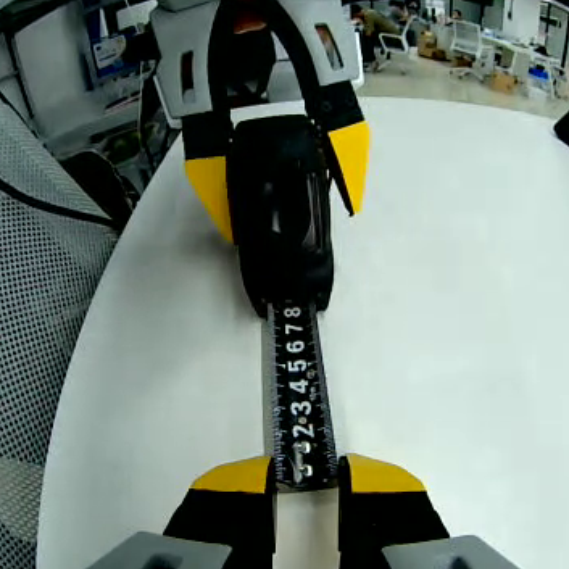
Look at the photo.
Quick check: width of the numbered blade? Approximately 2.3 cm.
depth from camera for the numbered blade It's 12.6 cm away.
